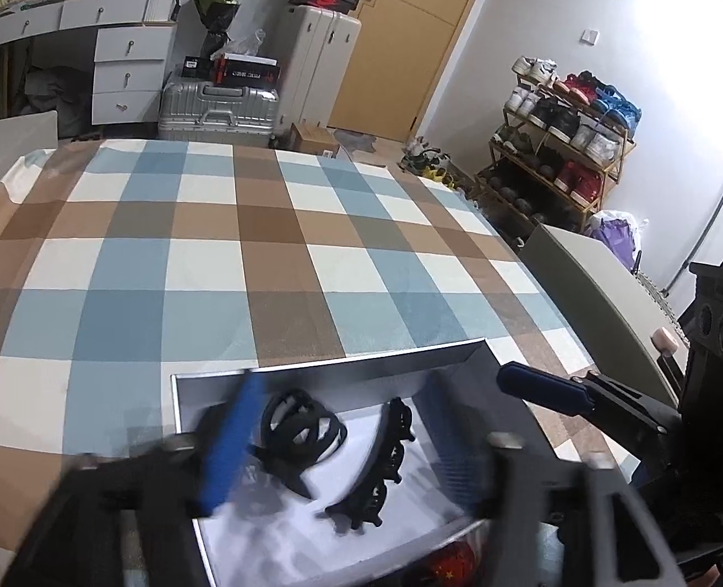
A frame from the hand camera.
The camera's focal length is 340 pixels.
Operator: From where this photo was taken, how far away is the spot at pixel column 140, row 156?
(A) 13.4 inches
(B) 29.4 inches
Robot: (A) 13.4 inches
Operator: How far is the spot at pixel column 259, row 243 from where the picture was taken?
(A) 19.0 inches
(B) 11.8 inches
(C) 7.3 inches
Robot: (B) 11.8 inches
Operator: Between the spot at pixel column 157, row 94 and the spot at pixel column 259, row 243, how far is it?
(A) 106.0 inches
(B) 55.0 inches
(C) 28.6 inches
Robot: (B) 55.0 inches
Operator: Estimate how far from the lens the spot at pixel column 162, row 267 is.
(A) 9.3 inches
(B) 4.8 inches
Robot: (A) 9.3 inches
